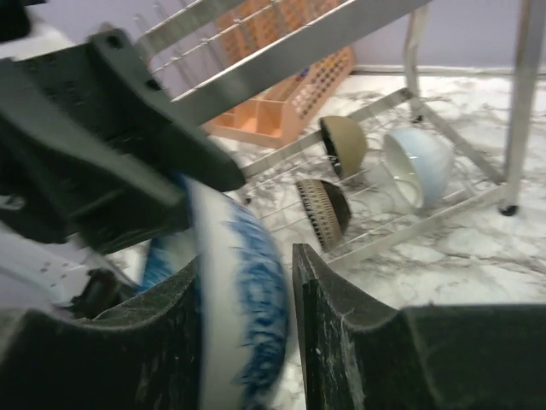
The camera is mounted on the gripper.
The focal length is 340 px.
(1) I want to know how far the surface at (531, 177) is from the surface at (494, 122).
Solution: about 13.4 cm
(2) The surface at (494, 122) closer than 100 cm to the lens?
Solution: yes
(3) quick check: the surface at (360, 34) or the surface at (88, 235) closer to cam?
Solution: the surface at (88, 235)
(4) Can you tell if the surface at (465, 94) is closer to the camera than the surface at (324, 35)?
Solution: no
